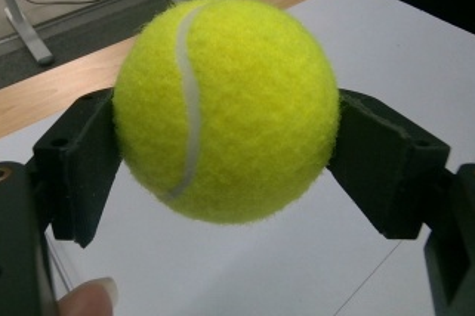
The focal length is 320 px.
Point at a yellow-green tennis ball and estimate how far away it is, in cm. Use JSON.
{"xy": [225, 93], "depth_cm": 8.0}
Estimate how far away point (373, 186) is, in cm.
8.6
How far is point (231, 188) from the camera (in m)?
0.087
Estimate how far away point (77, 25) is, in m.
1.631
